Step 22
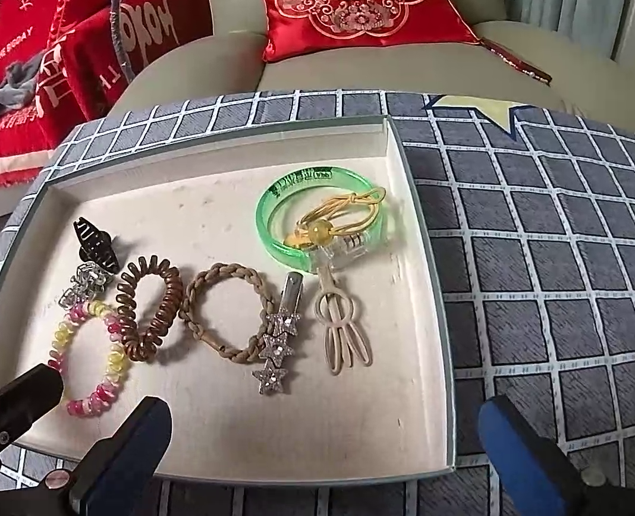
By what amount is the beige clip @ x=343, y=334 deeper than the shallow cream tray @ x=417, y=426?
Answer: 2.8cm
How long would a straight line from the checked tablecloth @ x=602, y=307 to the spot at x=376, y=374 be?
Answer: 14.5cm
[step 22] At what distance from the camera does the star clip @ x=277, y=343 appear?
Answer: 17.1cm
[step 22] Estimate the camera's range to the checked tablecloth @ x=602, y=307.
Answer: 16.9cm
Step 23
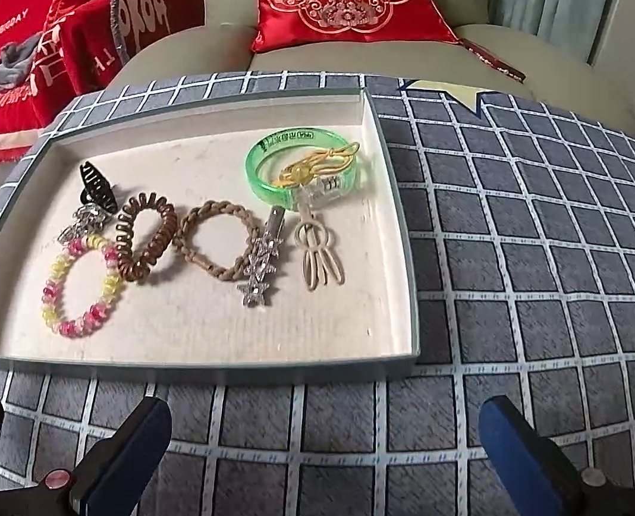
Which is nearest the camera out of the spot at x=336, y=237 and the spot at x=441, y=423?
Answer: the spot at x=441, y=423
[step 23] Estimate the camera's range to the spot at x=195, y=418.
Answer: 15.8cm
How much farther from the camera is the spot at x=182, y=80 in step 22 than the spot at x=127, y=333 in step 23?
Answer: 33.1cm
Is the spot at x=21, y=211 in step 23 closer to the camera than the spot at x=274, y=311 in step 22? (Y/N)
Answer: N
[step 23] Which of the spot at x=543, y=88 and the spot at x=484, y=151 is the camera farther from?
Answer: the spot at x=543, y=88
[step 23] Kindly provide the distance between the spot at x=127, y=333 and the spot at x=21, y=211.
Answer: 17.1cm
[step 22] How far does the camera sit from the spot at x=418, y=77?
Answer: 49.4cm
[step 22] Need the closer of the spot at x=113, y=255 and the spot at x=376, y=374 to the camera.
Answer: the spot at x=376, y=374
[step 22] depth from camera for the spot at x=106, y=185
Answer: 26.2cm
